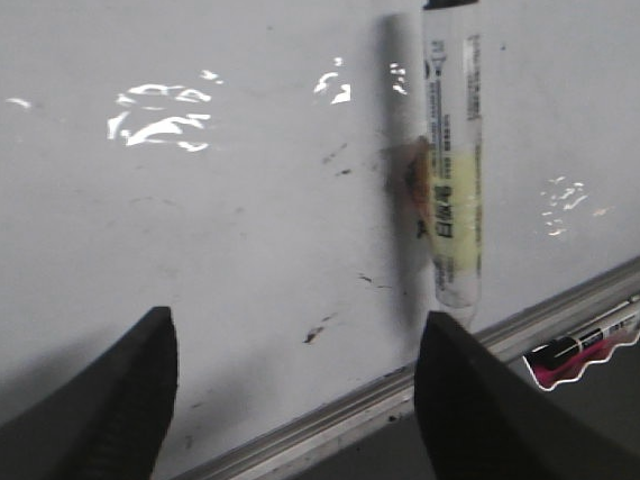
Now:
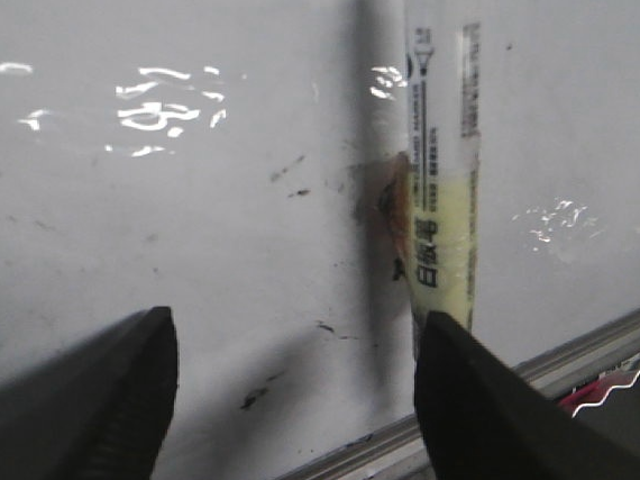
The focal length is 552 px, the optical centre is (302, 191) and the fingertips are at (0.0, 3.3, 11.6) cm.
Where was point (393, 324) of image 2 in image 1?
[418, 275]
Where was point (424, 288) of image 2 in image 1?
[442, 239]
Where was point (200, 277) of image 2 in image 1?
[273, 239]
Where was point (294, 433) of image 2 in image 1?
[345, 364]
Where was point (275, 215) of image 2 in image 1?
[326, 190]
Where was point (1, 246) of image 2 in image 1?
[142, 218]
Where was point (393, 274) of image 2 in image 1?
[417, 233]
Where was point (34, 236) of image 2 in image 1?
[163, 210]
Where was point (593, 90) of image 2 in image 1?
[574, 77]
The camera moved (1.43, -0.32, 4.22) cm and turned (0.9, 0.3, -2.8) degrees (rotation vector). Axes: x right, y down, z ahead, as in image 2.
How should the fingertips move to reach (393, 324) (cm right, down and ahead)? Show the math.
Match in image 1: (418, 275)
Lens distortion: small
Without the rotation = (418, 275) rotated by (-0.9, -0.3, 2.8) degrees = (411, 289)
Shift in y = 289 - 324 = -35 px
Pixels from centre = 289 - 191 = 98 px
Depth = (focal length * move down - pixels from centre * move ahead) / shift = (552 * (-0.32) - 98 * 4.22) / (-35) = (-176.64 - 413.56) / (-35) = -590.2 / (-35) = 16.9 cm
Right of the camera = (x - centre x) * depth / focal length = (393 - 302) * 16.9 / 552 = 2.8 cm
Down from the camera = (y - centre y) * depth / focal length = (324 - 191) * 16.9 / 552 = 4.1 cm
From the fingertips = (right, down, depth) - fingertips = (2.8, 4.1, 16.9) - (0.0, 3.3, 11.6) = (2.8, 0.8, 5.3) cm
Would the fingertips close on that exact spot? no
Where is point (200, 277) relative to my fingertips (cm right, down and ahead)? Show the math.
Match in image 1: (273, 239)
Lens distortion: small
Without the rotation = (273, 239) rotated by (-0.9, -0.3, 2.8) degrees = (268, 246)
Shift in x = 268 - 200 = 68 px
Pixels from centre = 268 - 302 = -34 px
Depth = (focal length * move right - pixels from centre * move ahead) / shift = (552 * 1.43 - (-34) * 4.22) / 68 = (789.36 - (-143.48)) / 68 = 932.84 / 68 = 13.7 cm
Right of the camera = (x - centre x) * depth / focal length = (200 - 302) * 13.7 / 552 = -2.5 cm
Down from the camera = (y - centre y) * depth / focal length = (277 - 191) * 13.7 / 552 = 2.1 cm
From the fingertips = (right, down, depth) - fingertips = (-2.5, 2.1, 13.7) - (0.0, 3.3, 11.6) = (-2.5, -1.2, 2.1) cm
Would the fingertips close on that exact spot? no
